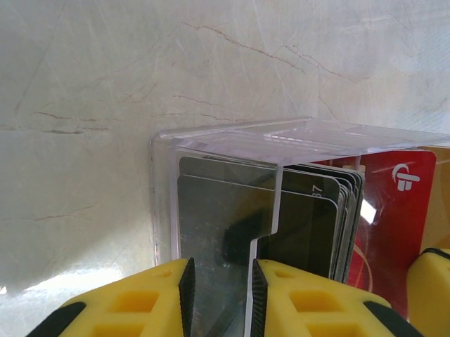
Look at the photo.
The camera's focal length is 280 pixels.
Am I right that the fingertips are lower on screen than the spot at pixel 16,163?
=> yes
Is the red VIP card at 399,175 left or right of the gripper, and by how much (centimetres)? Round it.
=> right 7 cm
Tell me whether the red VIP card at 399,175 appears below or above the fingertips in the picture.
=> above
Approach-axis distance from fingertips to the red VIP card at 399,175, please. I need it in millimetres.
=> roughly 22 mm
